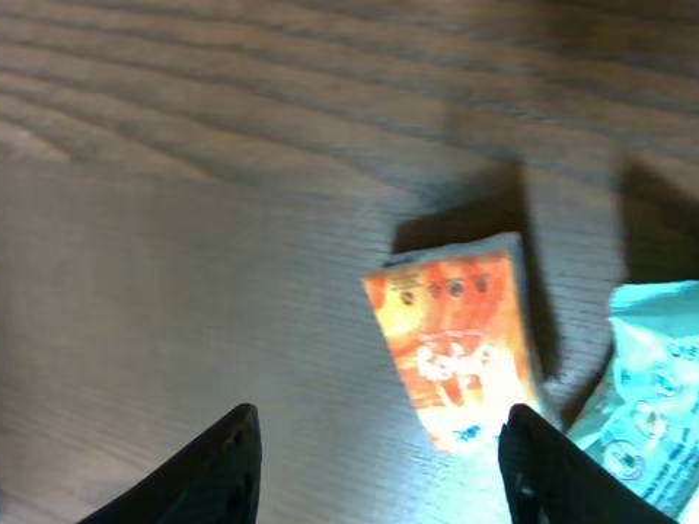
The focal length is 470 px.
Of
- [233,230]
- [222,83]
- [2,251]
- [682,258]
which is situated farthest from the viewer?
[2,251]

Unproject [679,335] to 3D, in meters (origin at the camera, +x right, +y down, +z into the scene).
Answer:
(0.086, 0.019, 0.117)

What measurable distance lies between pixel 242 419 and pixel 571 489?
5.5 cm

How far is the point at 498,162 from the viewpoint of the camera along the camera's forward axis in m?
0.157

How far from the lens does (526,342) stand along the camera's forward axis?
14.1 cm

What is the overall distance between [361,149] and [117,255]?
0.441ft

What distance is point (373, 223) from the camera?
0.181m

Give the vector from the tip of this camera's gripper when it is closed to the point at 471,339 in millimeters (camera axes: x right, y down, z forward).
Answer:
(33, -10, 49)

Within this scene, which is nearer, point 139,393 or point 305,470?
point 305,470

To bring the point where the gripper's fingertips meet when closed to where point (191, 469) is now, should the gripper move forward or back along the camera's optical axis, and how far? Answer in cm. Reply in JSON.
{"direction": "back", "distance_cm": 2.7}

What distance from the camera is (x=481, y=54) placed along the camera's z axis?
14.8 centimetres

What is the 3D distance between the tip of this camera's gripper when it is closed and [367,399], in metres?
0.119

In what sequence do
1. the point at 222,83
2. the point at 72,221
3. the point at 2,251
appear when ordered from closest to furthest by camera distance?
the point at 222,83, the point at 72,221, the point at 2,251

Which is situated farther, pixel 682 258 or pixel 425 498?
pixel 425 498

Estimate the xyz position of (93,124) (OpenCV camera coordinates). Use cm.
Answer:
(-10.9, -5.9, 20.9)

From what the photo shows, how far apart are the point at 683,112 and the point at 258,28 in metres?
0.142

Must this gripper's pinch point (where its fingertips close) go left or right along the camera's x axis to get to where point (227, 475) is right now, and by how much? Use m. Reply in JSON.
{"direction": "left", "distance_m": 0.025}

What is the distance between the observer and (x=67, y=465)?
1.013ft

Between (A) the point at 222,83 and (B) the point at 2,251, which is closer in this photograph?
(A) the point at 222,83

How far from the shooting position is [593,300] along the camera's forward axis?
162 millimetres

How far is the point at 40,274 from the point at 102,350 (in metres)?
0.050

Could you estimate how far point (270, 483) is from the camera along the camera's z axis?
0.825 ft

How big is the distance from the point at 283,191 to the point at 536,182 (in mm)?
95

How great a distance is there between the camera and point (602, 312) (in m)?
0.162

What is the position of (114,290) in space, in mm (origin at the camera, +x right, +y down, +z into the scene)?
(-115, 14, 240)

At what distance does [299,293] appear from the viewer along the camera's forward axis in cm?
20.4

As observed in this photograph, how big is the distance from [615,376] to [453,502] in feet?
0.360
